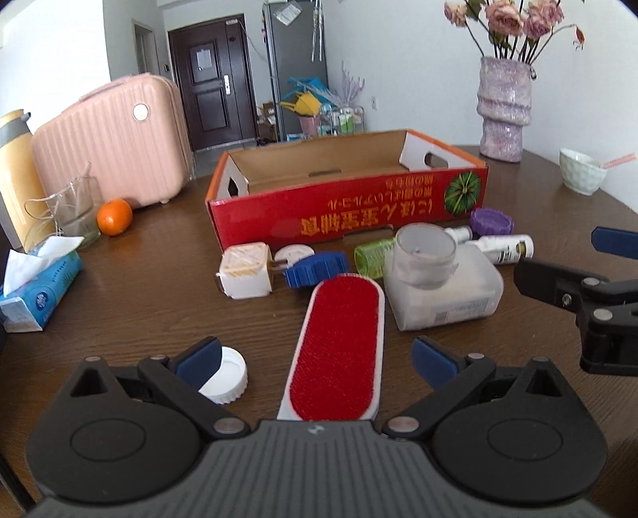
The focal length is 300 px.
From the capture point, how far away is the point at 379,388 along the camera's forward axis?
154 mm

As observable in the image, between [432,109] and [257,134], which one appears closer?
[432,109]

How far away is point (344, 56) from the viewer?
6.432ft

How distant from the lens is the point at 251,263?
9.86 inches

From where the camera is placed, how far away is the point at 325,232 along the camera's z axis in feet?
1.04

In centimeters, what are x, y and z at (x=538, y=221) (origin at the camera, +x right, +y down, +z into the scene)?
(31.2, -6.3, 33.2)

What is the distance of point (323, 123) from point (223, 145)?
108.98 inches

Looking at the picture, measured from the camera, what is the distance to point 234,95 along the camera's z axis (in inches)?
152.16

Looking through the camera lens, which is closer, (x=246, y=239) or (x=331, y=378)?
(x=331, y=378)

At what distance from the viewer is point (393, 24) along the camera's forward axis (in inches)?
44.91

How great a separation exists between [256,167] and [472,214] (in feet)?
1.12

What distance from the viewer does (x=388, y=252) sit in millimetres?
248

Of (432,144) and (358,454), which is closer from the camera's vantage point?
(358,454)

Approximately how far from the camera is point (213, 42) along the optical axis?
329.9cm

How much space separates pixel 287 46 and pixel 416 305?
3044 millimetres

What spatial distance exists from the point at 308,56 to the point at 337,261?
117.71 inches

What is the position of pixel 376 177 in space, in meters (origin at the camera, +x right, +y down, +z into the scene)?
(0.059, -0.089, 0.288)

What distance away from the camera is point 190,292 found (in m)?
0.28

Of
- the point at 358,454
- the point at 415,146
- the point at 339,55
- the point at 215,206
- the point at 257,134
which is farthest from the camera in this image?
the point at 257,134

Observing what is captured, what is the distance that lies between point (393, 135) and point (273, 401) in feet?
1.56

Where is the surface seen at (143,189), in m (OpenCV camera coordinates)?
(-0.303, -0.134, 0.447)

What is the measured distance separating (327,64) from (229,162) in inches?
106.54

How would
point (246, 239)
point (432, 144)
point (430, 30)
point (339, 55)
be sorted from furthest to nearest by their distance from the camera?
point (339, 55) > point (430, 30) > point (432, 144) > point (246, 239)
